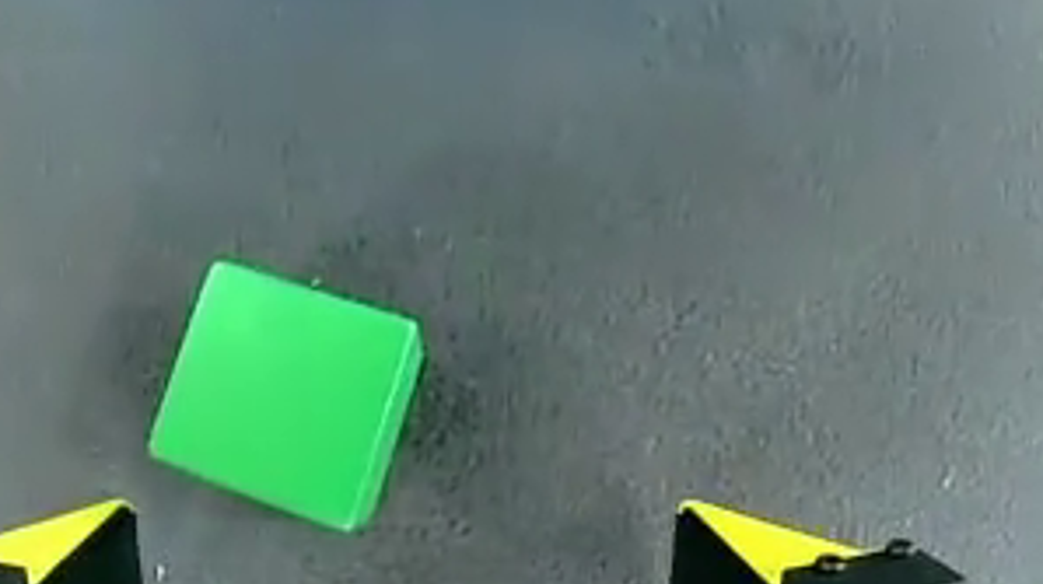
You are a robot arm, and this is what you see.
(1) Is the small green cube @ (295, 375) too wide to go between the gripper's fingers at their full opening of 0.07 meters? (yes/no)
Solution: No
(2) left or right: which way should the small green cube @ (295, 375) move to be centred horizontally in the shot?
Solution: Right
